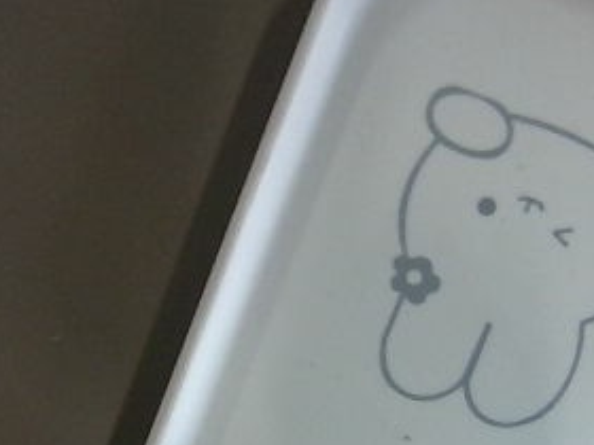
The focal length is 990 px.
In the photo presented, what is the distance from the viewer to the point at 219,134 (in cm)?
19.9

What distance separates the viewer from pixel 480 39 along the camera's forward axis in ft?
0.660

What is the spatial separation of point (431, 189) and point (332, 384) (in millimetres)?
45

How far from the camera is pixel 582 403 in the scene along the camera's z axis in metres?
0.212

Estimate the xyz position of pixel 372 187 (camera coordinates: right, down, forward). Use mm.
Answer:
(15, -7, 202)

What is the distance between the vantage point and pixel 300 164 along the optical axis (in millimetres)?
197

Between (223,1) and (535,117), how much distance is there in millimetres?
67

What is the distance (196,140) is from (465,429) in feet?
0.274

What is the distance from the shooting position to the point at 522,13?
0.202 metres

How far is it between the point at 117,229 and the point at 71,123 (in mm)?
22

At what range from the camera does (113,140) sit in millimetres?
197

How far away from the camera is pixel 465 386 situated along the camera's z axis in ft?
0.685

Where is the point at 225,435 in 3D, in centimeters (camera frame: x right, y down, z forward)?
(-1.5, 4.5, 20.4)

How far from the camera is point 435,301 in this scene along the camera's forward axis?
0.676ft

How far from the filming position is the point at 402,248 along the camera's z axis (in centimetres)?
20.4

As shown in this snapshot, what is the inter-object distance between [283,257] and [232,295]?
0.013 meters

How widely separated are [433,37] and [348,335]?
0.205ft

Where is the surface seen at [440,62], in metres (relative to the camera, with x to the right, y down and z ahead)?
(0.028, -0.032, 0.201)
